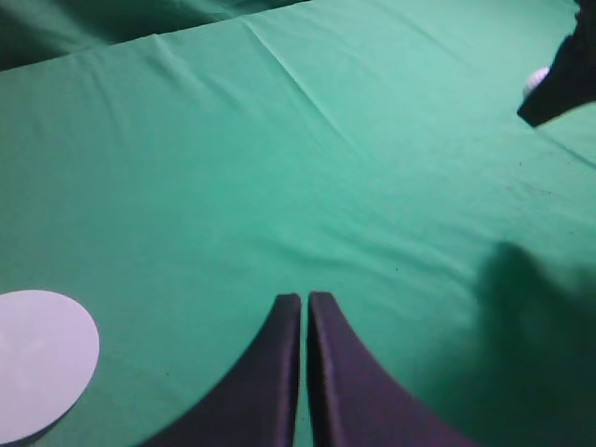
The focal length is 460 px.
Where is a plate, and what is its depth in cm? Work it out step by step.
Pixel: (42, 359)
Endpoints: (49, 291), (49, 425)
Size in pixels = 425 − 291 = 134 px
Actual size ≈ 10.7 cm
Distance from the camera = focal length × actual size / size in pixels = 460 × 10.7 / 134 = 36.7 cm
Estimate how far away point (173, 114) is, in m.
0.542
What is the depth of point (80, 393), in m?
0.334
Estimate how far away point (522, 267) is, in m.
0.417
